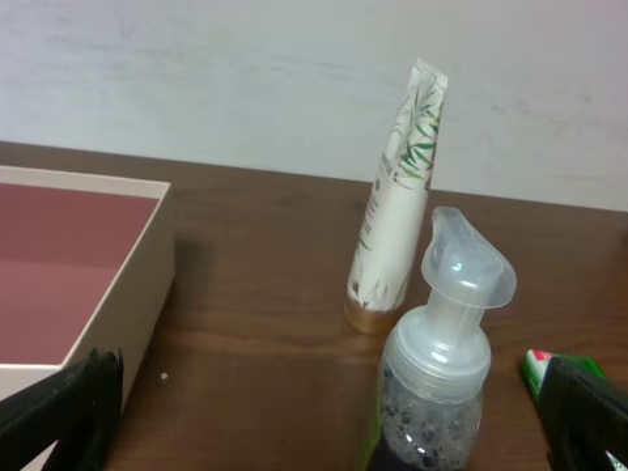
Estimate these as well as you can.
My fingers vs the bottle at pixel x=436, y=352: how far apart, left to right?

right: 1.6 inches

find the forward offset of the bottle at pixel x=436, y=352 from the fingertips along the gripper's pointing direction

2.4 inches

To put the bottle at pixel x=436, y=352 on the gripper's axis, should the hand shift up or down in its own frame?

down

